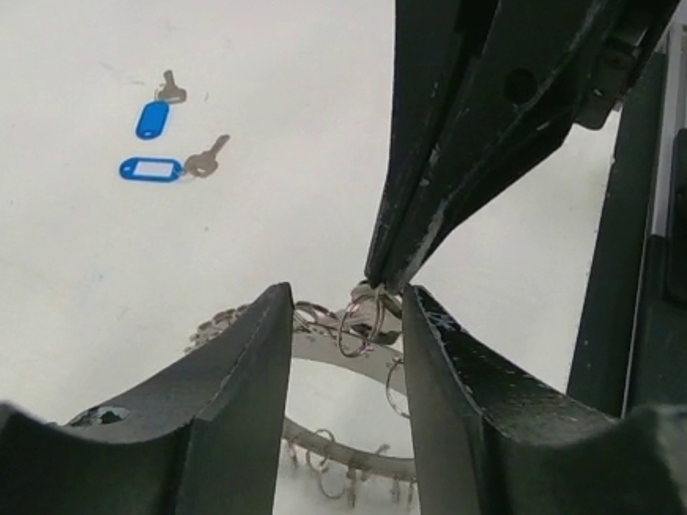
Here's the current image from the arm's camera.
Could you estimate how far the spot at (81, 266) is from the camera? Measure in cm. Around 41.3 centimetres.
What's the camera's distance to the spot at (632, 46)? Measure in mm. Somewhere near 156 millimetres.
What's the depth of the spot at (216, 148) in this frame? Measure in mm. It's roughly 495 millimetres from the lens.
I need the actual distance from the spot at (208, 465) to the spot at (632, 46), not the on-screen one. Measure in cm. I get 14.6 centimetres.
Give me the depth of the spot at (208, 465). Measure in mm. The depth is 72 millimetres.
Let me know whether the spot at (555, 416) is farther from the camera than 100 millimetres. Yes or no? no
